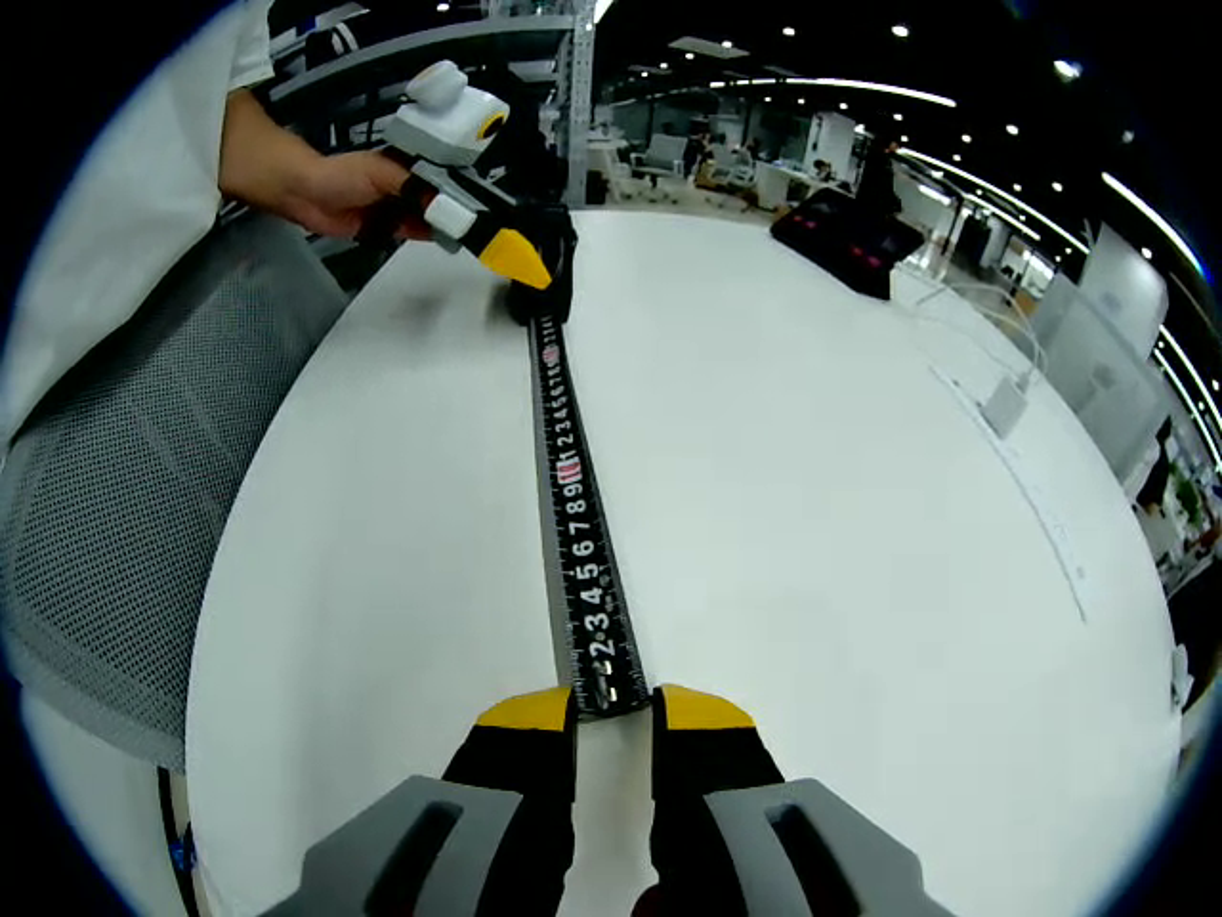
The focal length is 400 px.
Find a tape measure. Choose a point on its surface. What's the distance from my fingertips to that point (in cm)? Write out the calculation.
Where the fingertips would meet: pixel (628, 669), depth ~ 12.5 cm
Tape measure: pixel (604, 660), depth ~ 12.1 cm
Forward = object depth - fingertip depth = 12.1 - 12.5 = -0.4 cm
Right of the fingertips ~ -0.8 cm
Down from the fingertips ~ -0.6 cm
Straight-line distance = sqrt(forward**2 + right**2 + down**2) = sqrt((-0.4)**2 + (-0.8)**2 + (-0.6)**2) = 1.1 cm
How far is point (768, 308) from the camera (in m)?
0.338
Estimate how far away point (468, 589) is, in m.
0.151
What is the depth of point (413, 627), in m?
0.136
